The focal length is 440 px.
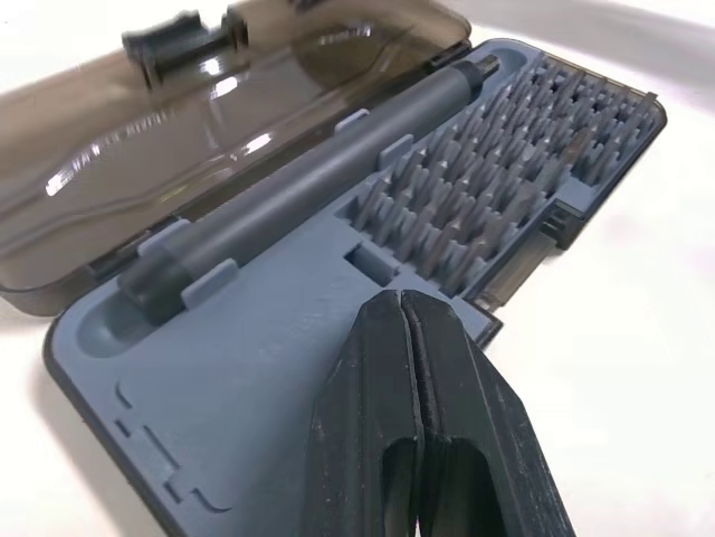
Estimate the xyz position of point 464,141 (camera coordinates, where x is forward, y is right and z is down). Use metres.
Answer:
(0.171, 0.042, -0.050)

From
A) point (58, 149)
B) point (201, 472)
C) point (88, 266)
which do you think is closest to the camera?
point (201, 472)

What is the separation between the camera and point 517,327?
0.396ft

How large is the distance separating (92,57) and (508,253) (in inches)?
7.71

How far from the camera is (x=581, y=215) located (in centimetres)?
13.8

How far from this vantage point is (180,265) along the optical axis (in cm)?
12.1

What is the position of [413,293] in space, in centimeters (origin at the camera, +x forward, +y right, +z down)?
(10.8, 1.4, 0.6)

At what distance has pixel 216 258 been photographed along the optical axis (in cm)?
12.7

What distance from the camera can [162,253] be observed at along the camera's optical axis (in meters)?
0.123

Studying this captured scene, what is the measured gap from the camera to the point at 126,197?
13.8cm

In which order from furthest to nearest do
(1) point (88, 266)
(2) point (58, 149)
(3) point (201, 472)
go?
(2) point (58, 149), (1) point (88, 266), (3) point (201, 472)

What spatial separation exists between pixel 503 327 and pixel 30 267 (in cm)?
13.2

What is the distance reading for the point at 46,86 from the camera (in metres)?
0.174

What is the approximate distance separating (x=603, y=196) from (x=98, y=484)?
0.557 feet

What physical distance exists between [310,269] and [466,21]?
0.150 m

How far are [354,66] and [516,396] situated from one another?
0.539ft

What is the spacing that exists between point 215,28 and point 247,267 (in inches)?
4.71

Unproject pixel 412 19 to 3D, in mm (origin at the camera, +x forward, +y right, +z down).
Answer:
(206, 27, -118)

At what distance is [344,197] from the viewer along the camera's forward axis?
0.153m

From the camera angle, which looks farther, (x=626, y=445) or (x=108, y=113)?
(x=108, y=113)

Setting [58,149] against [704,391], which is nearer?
[704,391]

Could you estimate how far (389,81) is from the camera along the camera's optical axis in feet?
0.597

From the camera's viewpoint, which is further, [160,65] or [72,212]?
[160,65]
